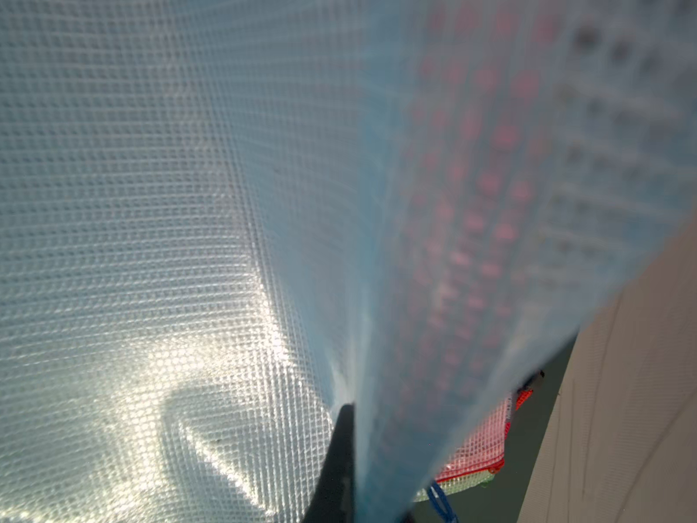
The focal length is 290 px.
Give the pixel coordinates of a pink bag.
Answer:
(486,443)

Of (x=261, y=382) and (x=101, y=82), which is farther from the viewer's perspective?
(x=261, y=382)

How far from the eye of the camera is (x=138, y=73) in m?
0.079

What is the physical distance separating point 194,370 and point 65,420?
0.135 ft

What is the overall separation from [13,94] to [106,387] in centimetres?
8.3

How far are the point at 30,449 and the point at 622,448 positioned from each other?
363 mm

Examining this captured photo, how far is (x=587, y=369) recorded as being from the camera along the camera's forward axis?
0.737ft

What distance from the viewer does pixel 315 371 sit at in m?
0.120

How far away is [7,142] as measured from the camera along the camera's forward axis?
75mm

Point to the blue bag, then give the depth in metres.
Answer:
(152, 181), 0.087 metres

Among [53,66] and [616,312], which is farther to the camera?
[616,312]

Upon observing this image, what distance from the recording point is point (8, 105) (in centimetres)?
7.3

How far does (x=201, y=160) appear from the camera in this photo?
0.295 feet

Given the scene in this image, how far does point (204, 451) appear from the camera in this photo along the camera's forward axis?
0.114m

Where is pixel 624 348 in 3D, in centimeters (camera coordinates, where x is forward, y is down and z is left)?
(22.2, 6.0, -20.6)

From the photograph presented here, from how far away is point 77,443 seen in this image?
3.92 inches

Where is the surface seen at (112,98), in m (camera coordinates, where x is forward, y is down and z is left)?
(0.079, -0.042, 0.065)

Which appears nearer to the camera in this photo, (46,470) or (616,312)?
(46,470)

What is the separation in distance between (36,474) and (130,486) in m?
0.028
